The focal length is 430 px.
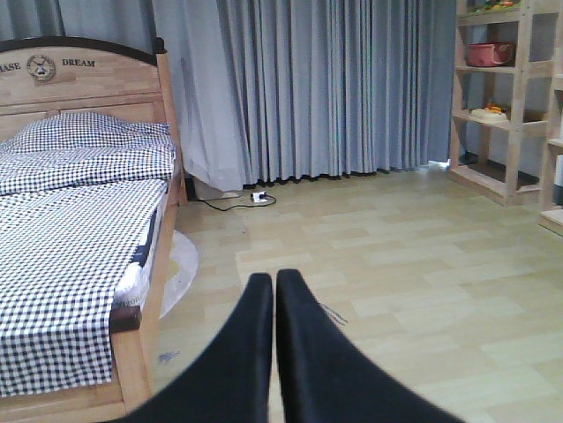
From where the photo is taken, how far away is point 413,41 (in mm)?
3225

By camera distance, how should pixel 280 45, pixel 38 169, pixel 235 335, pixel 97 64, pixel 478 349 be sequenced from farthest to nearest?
pixel 280 45 → pixel 97 64 → pixel 38 169 → pixel 478 349 → pixel 235 335

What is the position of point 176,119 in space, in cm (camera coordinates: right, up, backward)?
(-70.2, 61.3, -287.7)

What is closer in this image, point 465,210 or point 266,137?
point 465,210

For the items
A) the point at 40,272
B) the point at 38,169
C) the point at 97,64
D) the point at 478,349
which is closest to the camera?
the point at 40,272

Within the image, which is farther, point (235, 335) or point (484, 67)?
point (484, 67)

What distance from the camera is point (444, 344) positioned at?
5.227 feet

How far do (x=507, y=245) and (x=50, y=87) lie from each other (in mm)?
2771

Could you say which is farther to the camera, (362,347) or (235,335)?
(362,347)

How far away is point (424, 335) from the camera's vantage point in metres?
1.647

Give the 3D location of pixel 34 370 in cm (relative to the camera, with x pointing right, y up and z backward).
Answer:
(-58.2, -37.4, -104.3)

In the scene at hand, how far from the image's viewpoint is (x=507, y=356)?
4.998ft

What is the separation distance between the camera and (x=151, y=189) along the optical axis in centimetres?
186.6

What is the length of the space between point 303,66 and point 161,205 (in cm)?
182.3

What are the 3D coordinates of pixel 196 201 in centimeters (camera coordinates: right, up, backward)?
(-61.8, 7.1, -316.4)

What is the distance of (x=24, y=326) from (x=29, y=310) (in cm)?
4.1

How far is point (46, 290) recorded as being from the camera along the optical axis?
110.4cm

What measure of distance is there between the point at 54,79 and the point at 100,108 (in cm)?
30.8

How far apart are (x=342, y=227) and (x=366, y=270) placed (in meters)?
0.525

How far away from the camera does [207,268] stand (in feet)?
7.223

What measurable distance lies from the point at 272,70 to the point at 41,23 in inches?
60.09

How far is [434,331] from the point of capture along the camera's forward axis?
1661mm

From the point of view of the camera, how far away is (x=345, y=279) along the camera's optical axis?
2.042 metres
